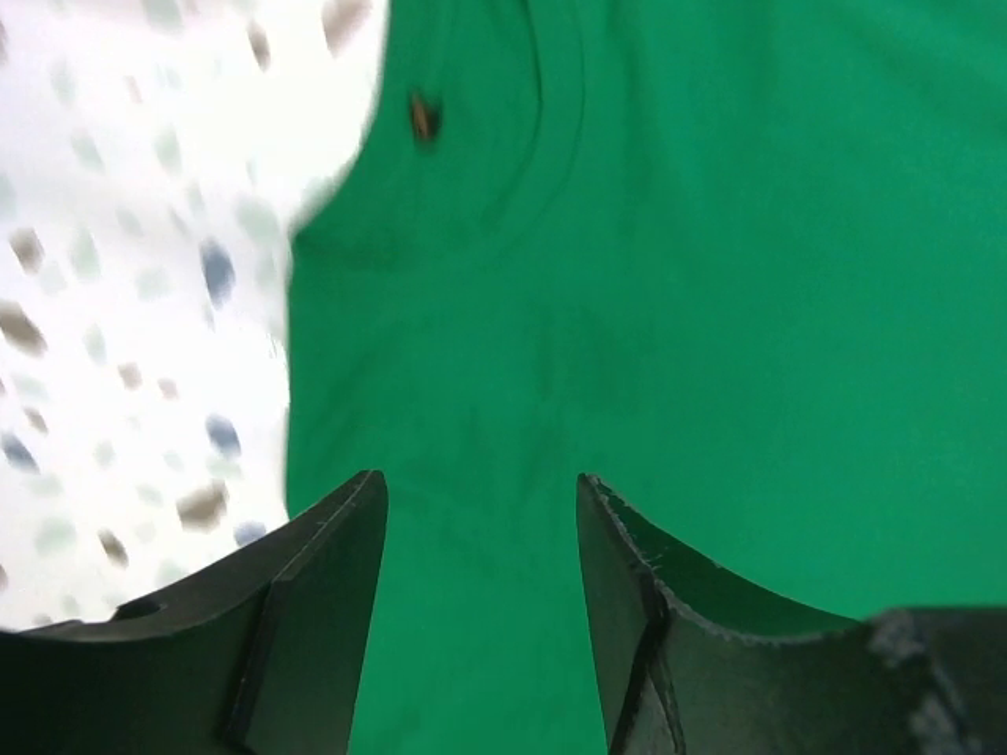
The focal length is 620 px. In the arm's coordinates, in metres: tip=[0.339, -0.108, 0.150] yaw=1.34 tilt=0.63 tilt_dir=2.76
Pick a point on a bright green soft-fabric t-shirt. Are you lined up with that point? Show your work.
Bright green soft-fabric t-shirt: at (686, 260)
Going straight down, the gripper lands at: (457, 370)
Gap right in the picture ≈ 0.105 m
Gap up in the picture ≈ 0.050 m
Picture right, in the arm's axes = (cos(yaw), sin(yaw)) = (cos(1.34), sin(1.34)) = (0.229, 0.973)
Picture up, in the arm's axes = (-sin(yaw), cos(yaw)) = (-0.973, 0.229)
Move = gap right × picture right + gap up × picture up = 0.105 × (0.229, 0.973) + 0.050 × (-0.973, 0.229) = (-0.025, 0.114) m
Target = tip + move = (0.339, -0.108) + (-0.025, 0.114) = (0.314, 0.006) m
Length of the move = √((-0.025)² + 0.114²) = 0.117 m
Lined up (within 0.02 m)? 0.117 ≥ 0.02, so no
